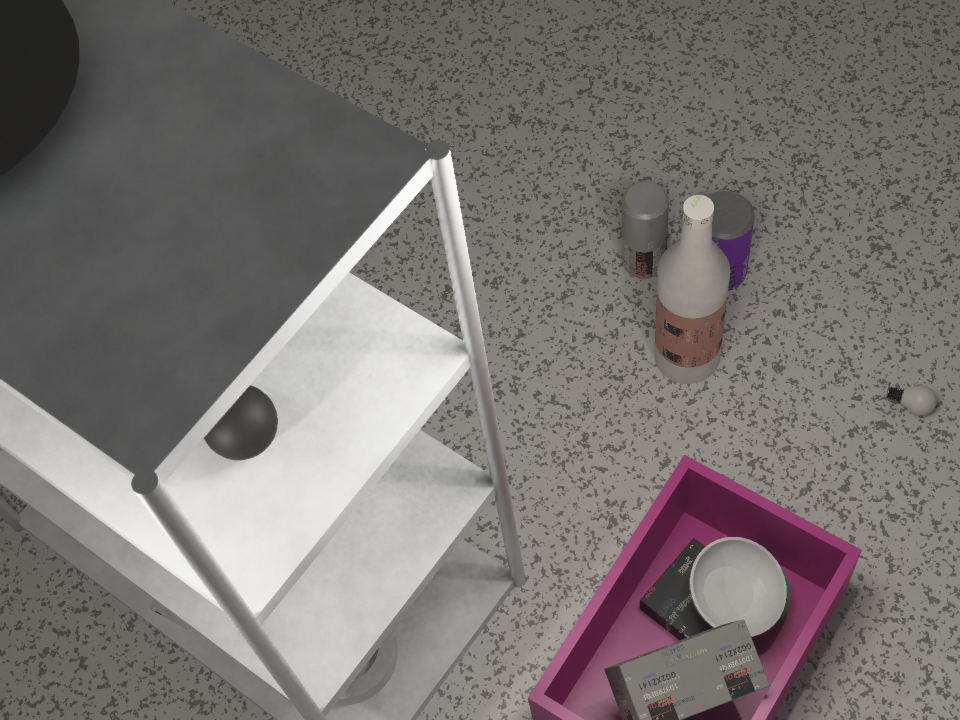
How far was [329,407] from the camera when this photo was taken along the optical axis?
109.1 centimetres

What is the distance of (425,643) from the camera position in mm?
1515

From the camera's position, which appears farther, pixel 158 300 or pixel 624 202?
pixel 624 202

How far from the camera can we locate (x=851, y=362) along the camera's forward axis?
5.410 feet

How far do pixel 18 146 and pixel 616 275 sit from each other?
3.122 feet

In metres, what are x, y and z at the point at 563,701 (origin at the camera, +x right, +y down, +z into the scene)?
(0.086, 0.353, 1.481)

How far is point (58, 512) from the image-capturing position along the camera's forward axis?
1348 millimetres

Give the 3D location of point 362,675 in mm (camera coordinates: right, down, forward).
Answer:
(-121, 325, 1480)

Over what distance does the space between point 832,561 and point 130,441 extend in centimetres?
86.3

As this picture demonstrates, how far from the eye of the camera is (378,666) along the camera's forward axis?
1.48m

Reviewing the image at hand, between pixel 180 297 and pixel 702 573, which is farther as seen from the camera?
pixel 702 573

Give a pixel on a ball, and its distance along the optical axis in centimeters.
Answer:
(245, 427), 103.3 centimeters

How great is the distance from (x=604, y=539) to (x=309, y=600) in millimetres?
409

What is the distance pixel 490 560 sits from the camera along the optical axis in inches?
61.15

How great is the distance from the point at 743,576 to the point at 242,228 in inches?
31.48

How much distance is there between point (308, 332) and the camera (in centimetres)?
112.5

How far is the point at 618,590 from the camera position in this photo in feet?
4.78

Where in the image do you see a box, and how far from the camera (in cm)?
(688,675), 133.1 cm

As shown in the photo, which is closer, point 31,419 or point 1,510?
point 31,419
